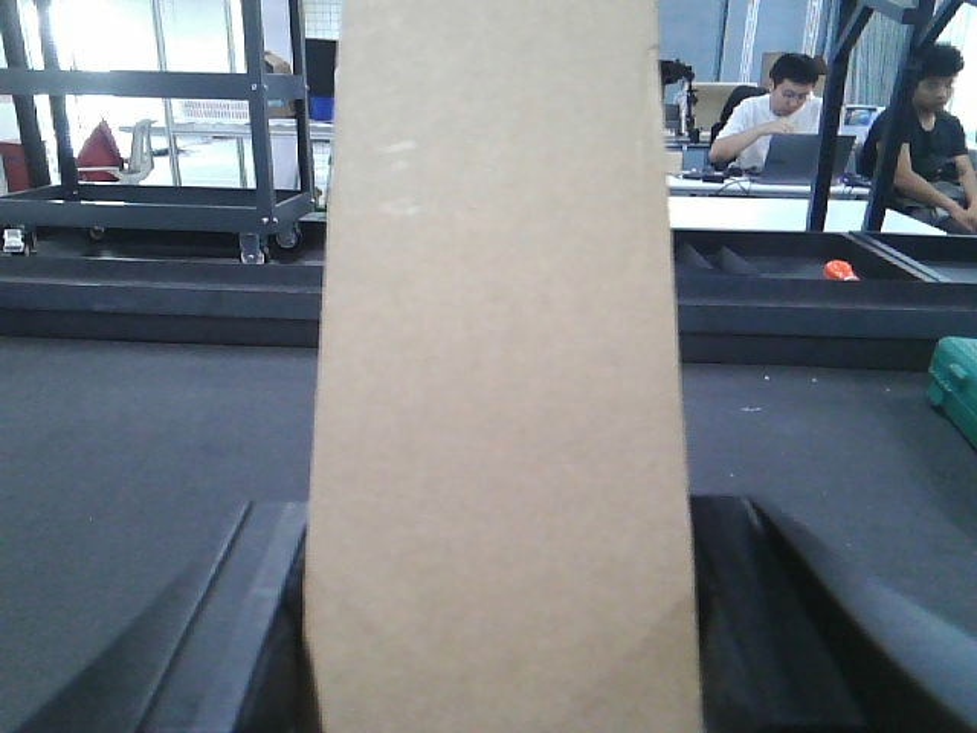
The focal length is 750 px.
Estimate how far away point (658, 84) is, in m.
0.10
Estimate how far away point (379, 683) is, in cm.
8.8
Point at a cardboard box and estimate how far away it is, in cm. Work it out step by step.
Pixel: (496, 306)
Endpoints: (318, 366), (680, 366)
Apparent size = 680 - 318 = 362 px
Physical size: about 4.5 cm
Depth = focal length * physical size / apparent size = 750 * 4.5 / 362 = 9.3 cm
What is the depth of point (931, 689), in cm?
6.3
